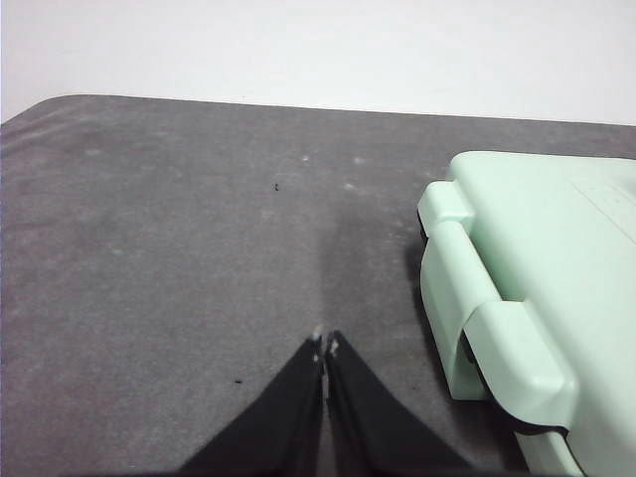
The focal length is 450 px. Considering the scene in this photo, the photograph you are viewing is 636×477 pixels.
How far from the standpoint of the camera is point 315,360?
0.101 metres

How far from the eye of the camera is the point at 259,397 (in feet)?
0.281

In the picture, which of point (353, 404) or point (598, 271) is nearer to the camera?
point (353, 404)

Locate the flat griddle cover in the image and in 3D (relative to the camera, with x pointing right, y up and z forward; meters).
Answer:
(542, 267), at (0.103, -0.014, 0.216)

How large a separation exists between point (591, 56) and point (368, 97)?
0.333 metres

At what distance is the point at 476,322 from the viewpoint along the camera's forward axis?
0.680 feet

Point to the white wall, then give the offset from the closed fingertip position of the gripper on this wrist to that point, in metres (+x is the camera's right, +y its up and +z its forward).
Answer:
(318,45), offset (-0.010, 0.304, 0.513)

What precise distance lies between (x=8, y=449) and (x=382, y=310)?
222mm

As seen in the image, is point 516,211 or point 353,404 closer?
point 353,404

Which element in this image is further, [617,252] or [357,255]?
[357,255]

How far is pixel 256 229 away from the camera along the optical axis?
391 mm

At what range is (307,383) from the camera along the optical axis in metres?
0.090

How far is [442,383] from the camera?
0.265 m

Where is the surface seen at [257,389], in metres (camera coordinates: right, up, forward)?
(-0.038, -0.084, 0.254)

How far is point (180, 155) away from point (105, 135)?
10.8cm

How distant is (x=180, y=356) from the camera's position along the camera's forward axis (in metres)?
0.269

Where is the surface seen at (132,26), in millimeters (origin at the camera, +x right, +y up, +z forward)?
(-264, 292, 621)

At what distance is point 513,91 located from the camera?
69.4 centimetres

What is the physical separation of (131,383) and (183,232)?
0.508 feet
